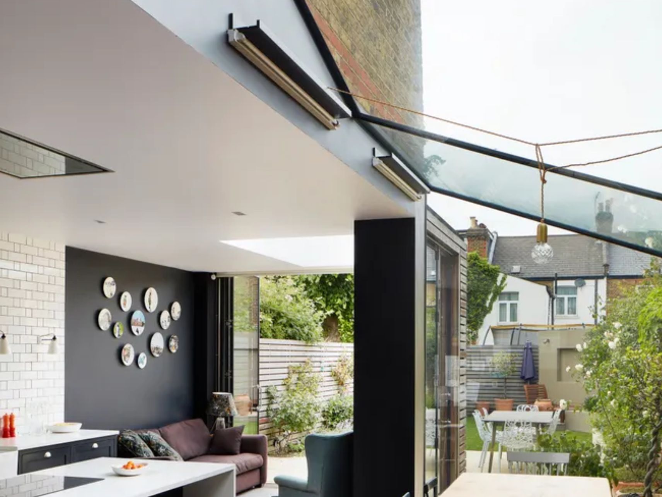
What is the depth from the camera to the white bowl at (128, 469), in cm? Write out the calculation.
Edges: (112, 470), (147, 465)
Physical size parallel to the image plane ≈ 19.8 cm
Apparent size = √((147 - 112)² + (470 - 465)²) = 35 px
Focal length ≈ 780 px
Depth = focal length · physical size / apparent size = 780 · 19.8 / 35 = 441.3 cm
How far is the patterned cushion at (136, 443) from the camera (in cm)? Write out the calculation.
Edges: (117, 454), (153, 454)
Physical size parallel to the image plane ≈ 33.1 cm
Apparent size = 153 - 117 = 36 px
Depth = focal length · physical size / apparent size = 780 · 33.1 / 36 = 717.2 cm
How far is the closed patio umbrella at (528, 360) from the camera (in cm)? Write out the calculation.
Edges: (528, 342), (528, 383)
Physical size parallel to the image plane ≈ 33.0 cm
Apparent size = 383 - 342 = 41 px
Depth = focal length · physical size / apparent size = 780 · 33.0 / 41 = 627.8 cm
